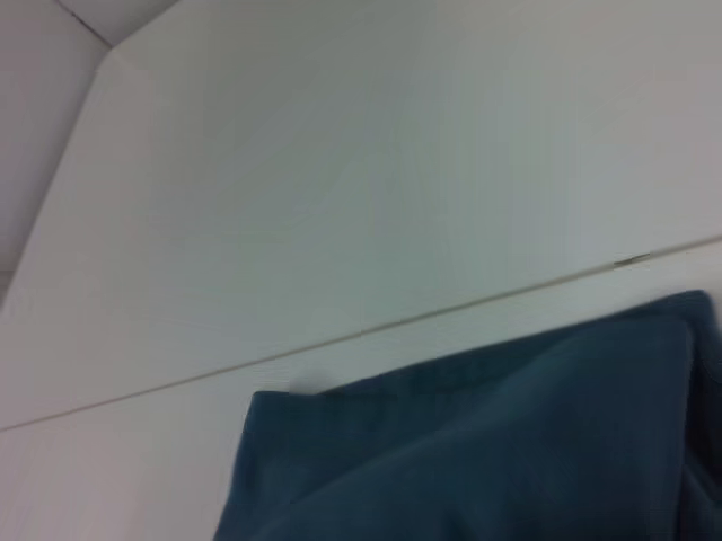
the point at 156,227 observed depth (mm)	656
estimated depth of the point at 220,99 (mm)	719
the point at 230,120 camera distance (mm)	679
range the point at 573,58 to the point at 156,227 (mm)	412
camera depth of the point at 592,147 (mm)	377
